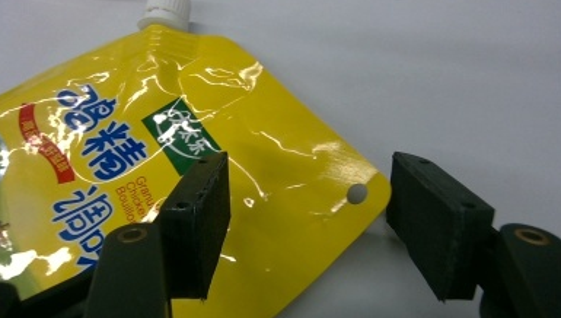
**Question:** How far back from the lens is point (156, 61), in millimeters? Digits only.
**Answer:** 137

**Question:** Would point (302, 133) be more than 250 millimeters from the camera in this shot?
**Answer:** No.

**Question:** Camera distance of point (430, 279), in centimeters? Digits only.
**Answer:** 7.6

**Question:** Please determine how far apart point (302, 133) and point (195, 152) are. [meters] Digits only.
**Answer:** 0.042

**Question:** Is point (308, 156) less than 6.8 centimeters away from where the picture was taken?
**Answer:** No.

